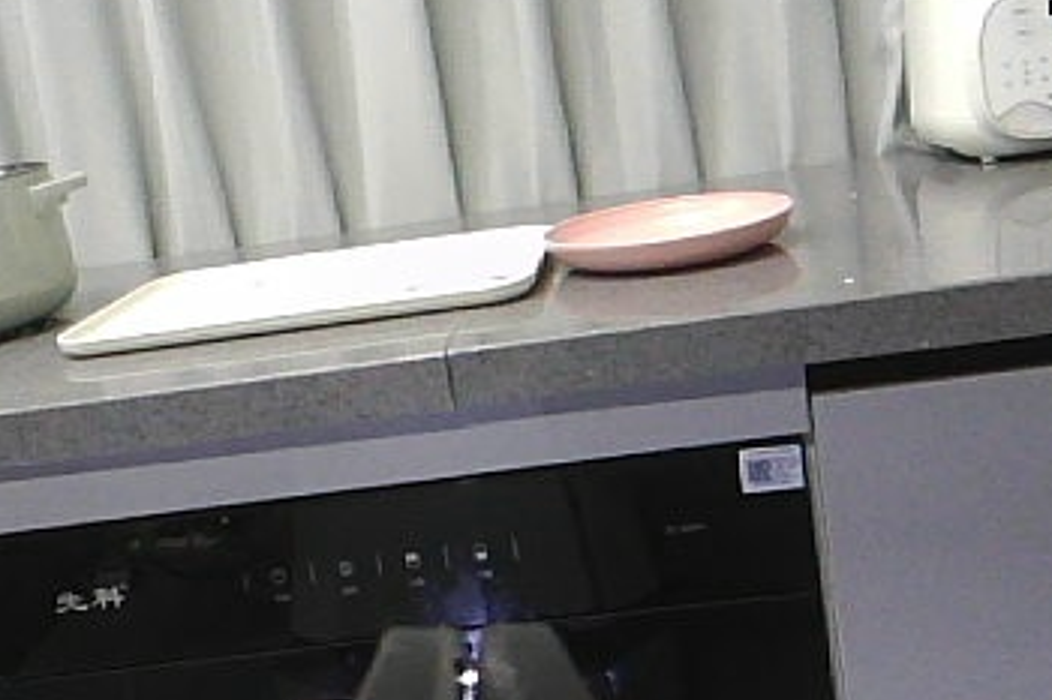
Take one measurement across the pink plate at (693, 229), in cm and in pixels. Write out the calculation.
Actual span ~ 17.6 cm
Opposite edges: (551, 250), (789, 216)
Span in the image = sqrt((789 - 551)**2 + (250 - 216)**2) = 240 px
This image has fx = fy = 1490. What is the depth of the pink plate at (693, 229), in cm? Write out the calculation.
Depth = focal length * actual span / span in the image = 1490 * 17.6 / 240 = 109.3 cm
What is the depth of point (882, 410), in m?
0.944
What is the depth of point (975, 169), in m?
1.324
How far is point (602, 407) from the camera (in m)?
0.962
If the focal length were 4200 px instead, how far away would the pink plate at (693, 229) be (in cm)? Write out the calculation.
Depth = focal length * actual span / span in the image = 4200 * 17.6 / 240 = 308.0 cm
